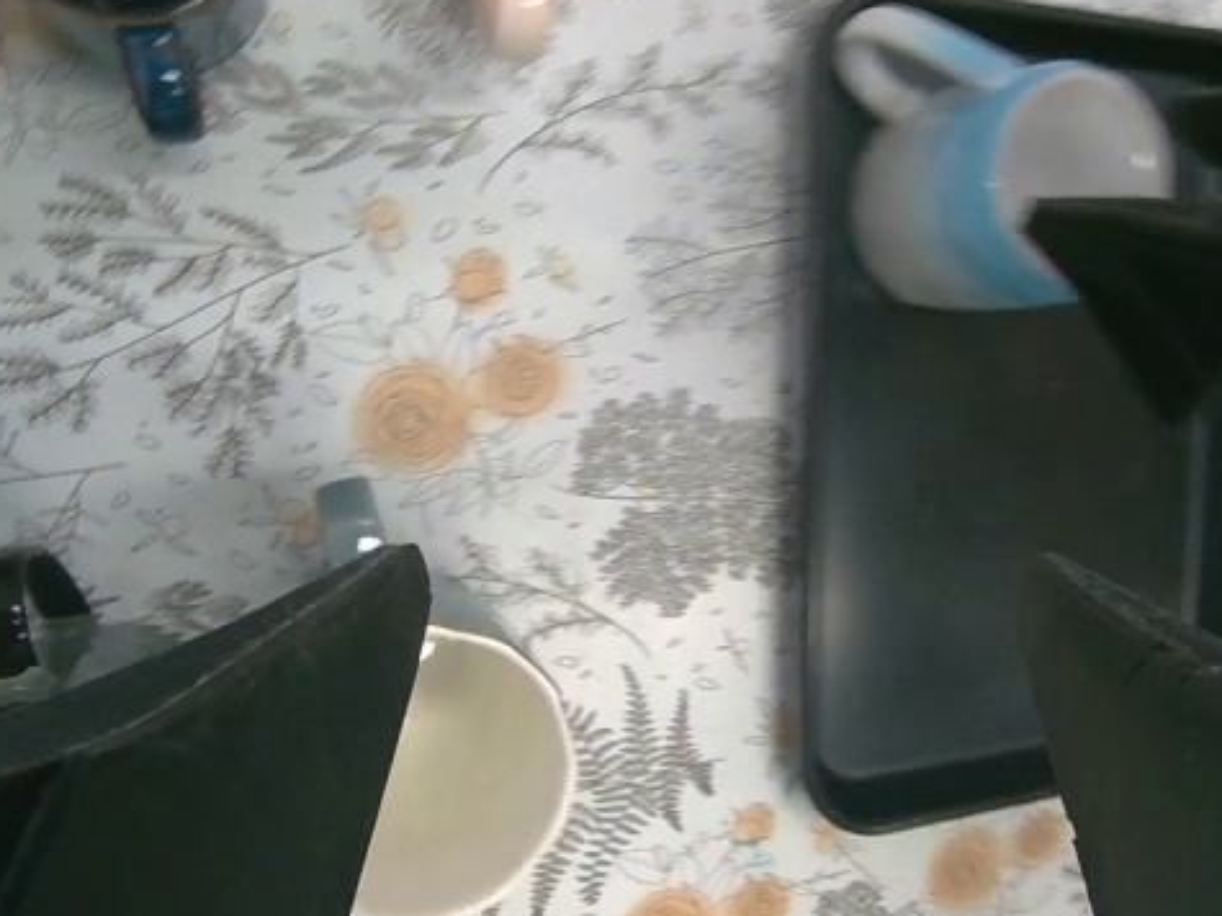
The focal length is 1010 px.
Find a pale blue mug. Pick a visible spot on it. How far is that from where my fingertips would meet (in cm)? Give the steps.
Where the fingertips would meet: pixel (719, 571), depth ≈ 14.9 cm
Pale blue mug: pixel (991, 132), depth ≈ 33.3 cm
Forward = object depth − fingertip depth = 33.3 − 14.9 = 18.4 cm
Right of the fingertips ≈ 8.9 cm
Down from the fingertips ≈ -12.3 cm
Distance = √(forward² + right² + down²) = √(18.4² + 8.9² + (-12.3)²) = 23.9 cm
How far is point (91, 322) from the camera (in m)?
0.318
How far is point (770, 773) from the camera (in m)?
0.428
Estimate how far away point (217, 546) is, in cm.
34.0
